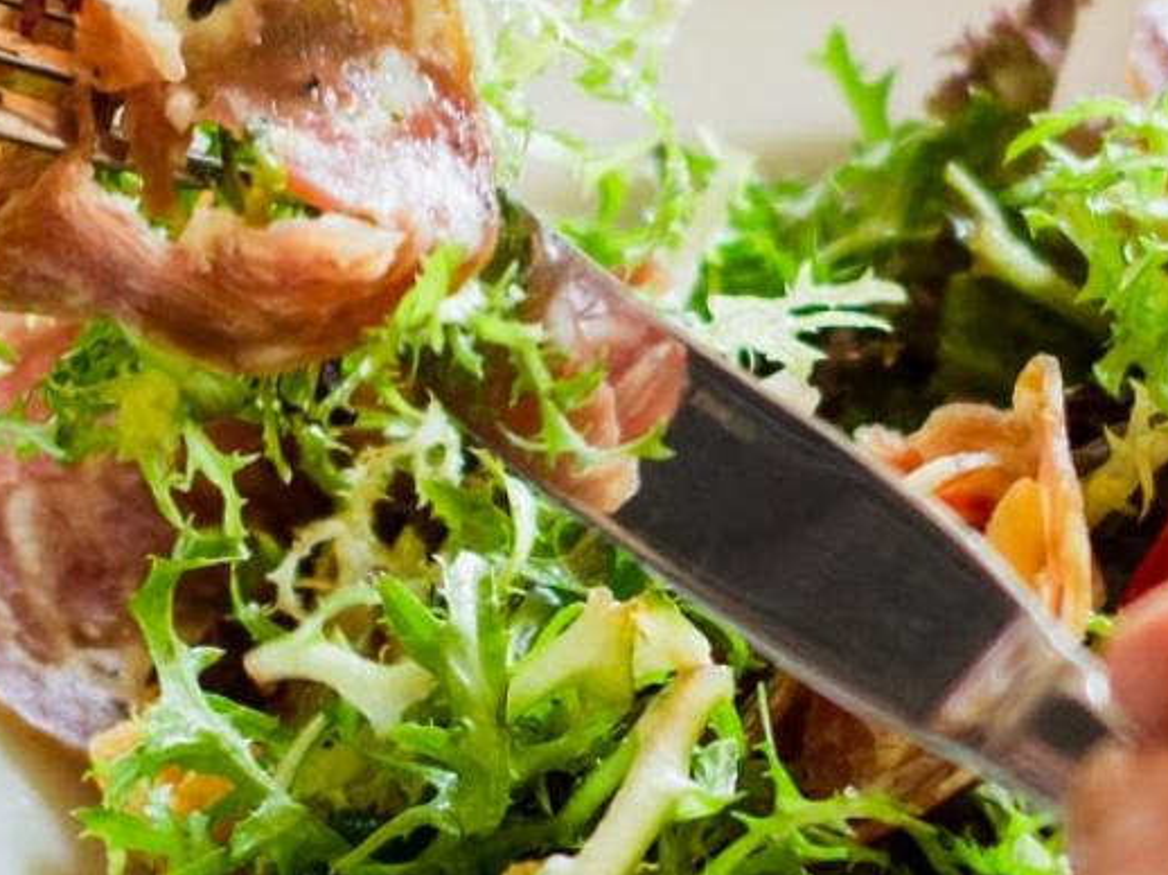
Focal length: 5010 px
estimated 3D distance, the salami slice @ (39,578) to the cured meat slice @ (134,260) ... 9 cm
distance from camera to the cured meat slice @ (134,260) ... 56 cm
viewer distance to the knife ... 56 cm
